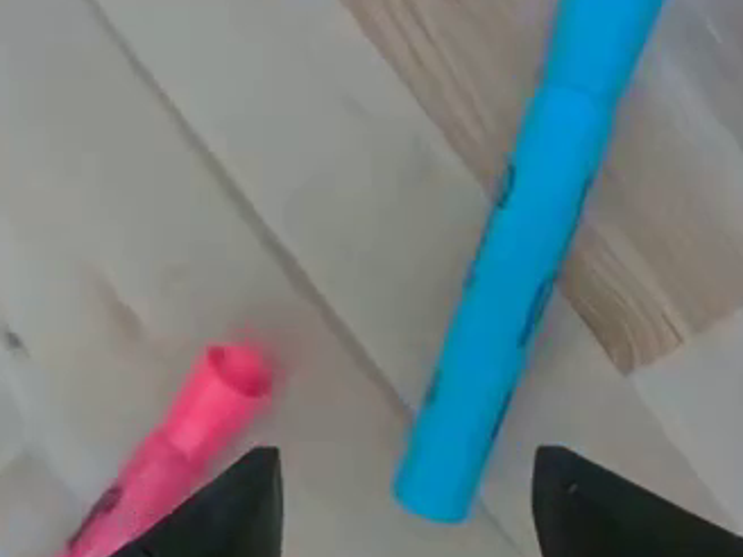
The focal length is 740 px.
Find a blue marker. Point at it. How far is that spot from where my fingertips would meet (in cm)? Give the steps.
Where the fingertips would meet: at (410, 470), depth ≈ 10.9 cm
Blue marker: at (531, 229), depth ≈ 14.3 cm
Ahead = object depth - fingertip depth = 14.3 - 10.9 = 3.4 cm
Right of the fingertips ≈ 2.7 cm
Down from the fingertips ≈ -4.1 cm
Total distance = √(ahead² + right² + down²) = √(3.4² + 2.7² + (-4.1)²) = 6.0 cm
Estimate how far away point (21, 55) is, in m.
0.17
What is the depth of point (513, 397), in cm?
16.5
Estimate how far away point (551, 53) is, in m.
0.14
